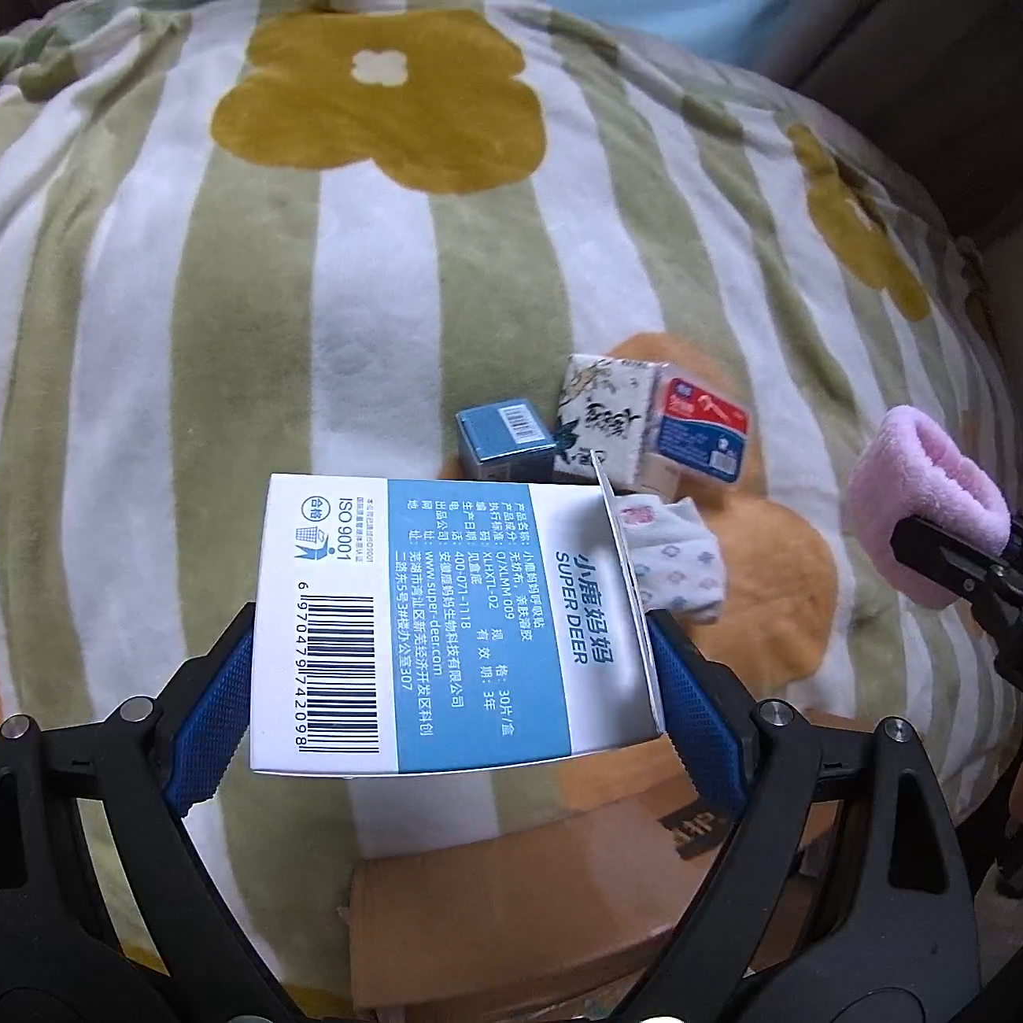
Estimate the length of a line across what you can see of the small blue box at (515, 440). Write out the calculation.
Actual size: about 3.9 cm
Endpoints: (460, 440), (554, 440)
Size in pixels = 554 - 460 = 94 px
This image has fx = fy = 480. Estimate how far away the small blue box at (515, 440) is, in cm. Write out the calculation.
Depth = focal length * actual size / size in pixels = 480 * 3.9 / 94 = 19.9 cm
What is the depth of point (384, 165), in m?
0.239
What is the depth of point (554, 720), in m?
0.091
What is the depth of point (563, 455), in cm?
20.9
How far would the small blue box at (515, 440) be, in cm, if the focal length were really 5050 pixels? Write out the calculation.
Depth = focal length * actual size / size in pixels = 5050 * 3.9 / 94 = 209.5 cm
